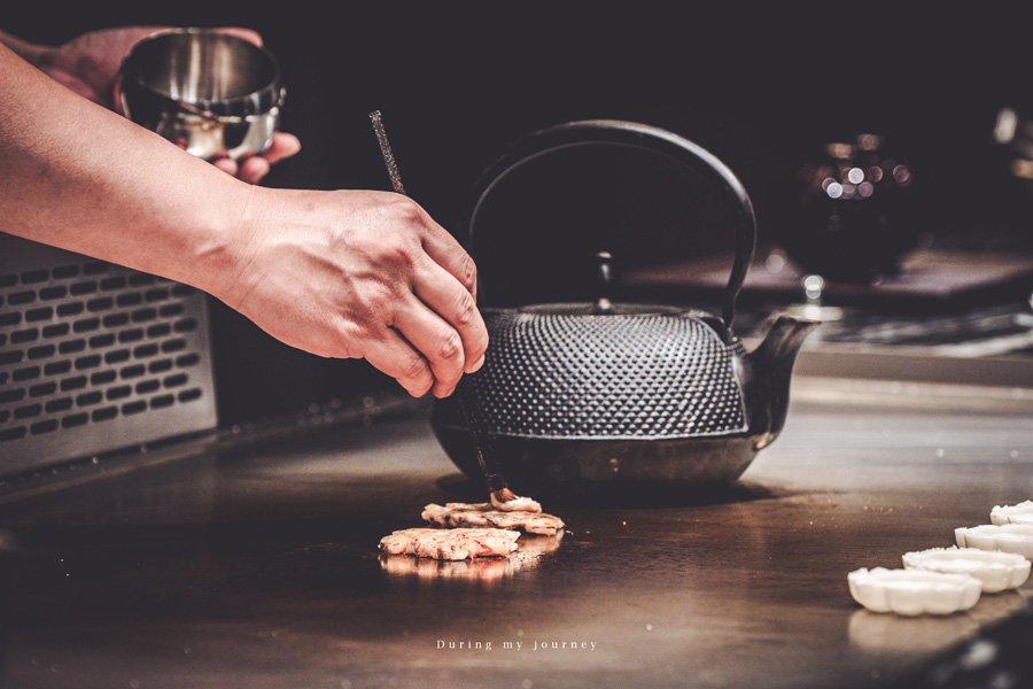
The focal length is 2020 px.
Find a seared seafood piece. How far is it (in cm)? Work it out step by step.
Position in the image: (491, 518)
Edges: (424, 511), (562, 525)
Span in pixels = √((562 − 424)² + (525 − 511)²) = 139 px
Real span ≈ 7.8 cm
Distance = focal length × real span ÷ span in pixels = 2020 × 7.8 ÷ 139 = 113.4 cm
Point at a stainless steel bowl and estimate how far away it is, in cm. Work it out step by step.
Position in the image: (203, 92)
Edges: (122, 67), (279, 114)
Span in pixels = √((279 − 122)² + (114 − 67)²) = 164 px
Real span ≈ 10.9 cm
Distance = focal length × real span ÷ span in pixels = 2020 × 10.9 ÷ 164 = 134.3 cm
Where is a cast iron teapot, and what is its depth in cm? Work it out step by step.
Position in the image: (624, 365)
Edges: (535, 493), (742, 186)
Span in pixels = √((742 − 535)² + (493 − 186)²) = 370 px
Real span ≈ 21.7 cm
Distance = focal length × real span ÷ span in pixels = 2020 × 21.7 ÷ 370 = 118.5 cm
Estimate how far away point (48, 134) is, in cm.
102.8
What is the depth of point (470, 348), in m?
1.116
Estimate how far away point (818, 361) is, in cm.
175.7
